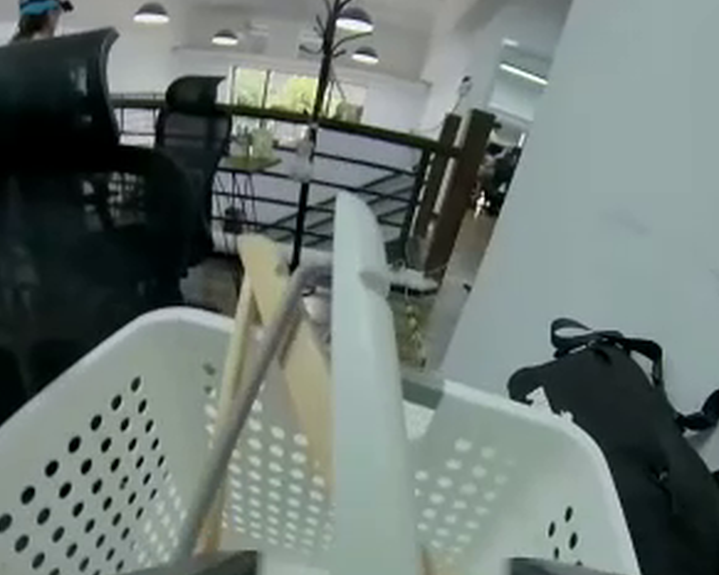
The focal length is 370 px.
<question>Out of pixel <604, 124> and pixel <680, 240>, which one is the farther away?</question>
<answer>pixel <604, 124></answer>
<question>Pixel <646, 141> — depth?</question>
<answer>0.600m</answer>
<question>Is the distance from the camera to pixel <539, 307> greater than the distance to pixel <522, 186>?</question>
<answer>no</answer>
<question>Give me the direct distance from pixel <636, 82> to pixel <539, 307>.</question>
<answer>0.553m</answer>
